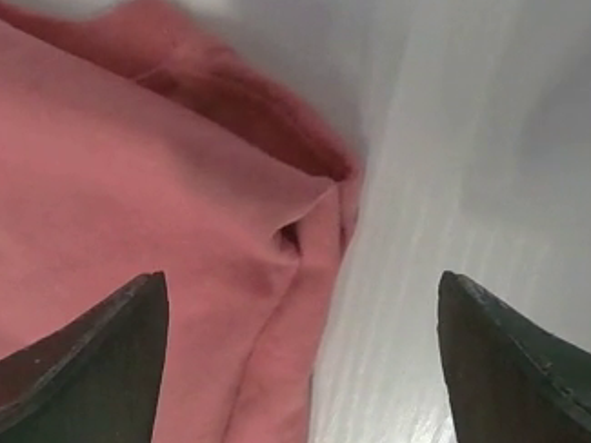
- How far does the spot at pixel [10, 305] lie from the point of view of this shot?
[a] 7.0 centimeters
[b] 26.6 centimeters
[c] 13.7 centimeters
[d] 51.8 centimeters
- b
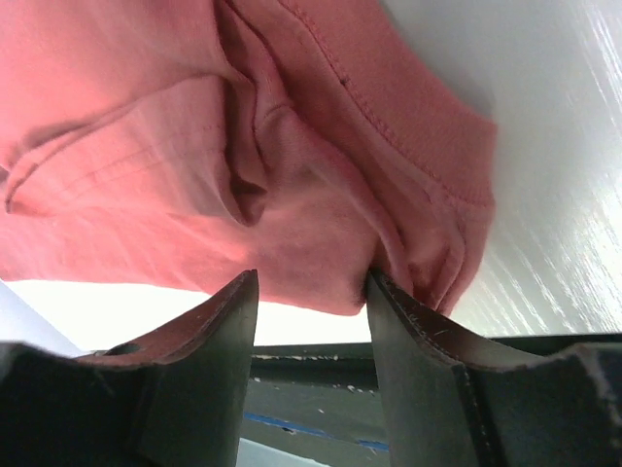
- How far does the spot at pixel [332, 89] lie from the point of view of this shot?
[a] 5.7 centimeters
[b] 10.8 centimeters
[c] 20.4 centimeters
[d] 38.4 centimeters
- b
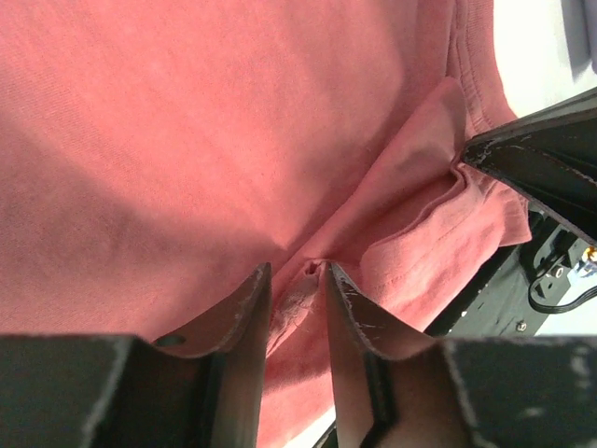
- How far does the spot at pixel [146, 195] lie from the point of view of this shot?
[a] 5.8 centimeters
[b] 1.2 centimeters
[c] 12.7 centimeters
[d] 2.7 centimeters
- c
